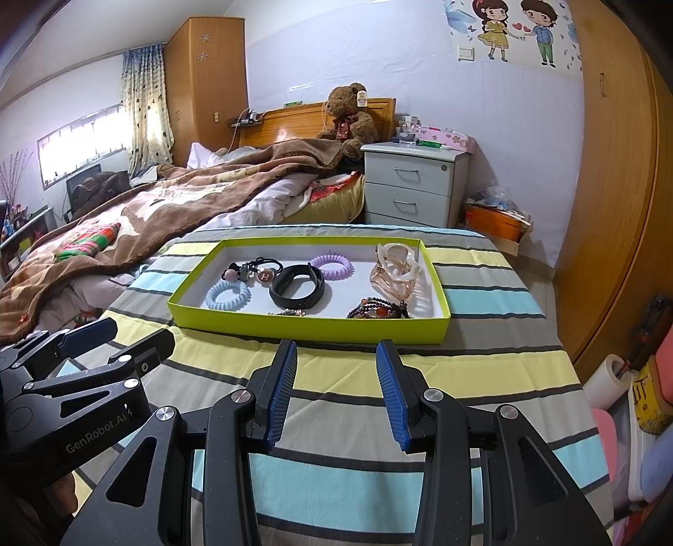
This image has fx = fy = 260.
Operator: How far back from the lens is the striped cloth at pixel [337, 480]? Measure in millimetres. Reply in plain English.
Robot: The striped cloth at pixel [337, 480] is at a depth of 129 mm.
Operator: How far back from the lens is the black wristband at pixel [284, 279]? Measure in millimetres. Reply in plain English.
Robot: The black wristband at pixel [284, 279] is at a depth of 283 mm.
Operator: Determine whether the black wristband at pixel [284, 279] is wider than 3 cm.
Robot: yes
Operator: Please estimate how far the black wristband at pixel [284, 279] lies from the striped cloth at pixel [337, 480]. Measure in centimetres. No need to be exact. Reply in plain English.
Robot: Measured in 3D, the distance from the black wristband at pixel [284, 279] to the striped cloth at pixel [337, 480] is 21 cm.
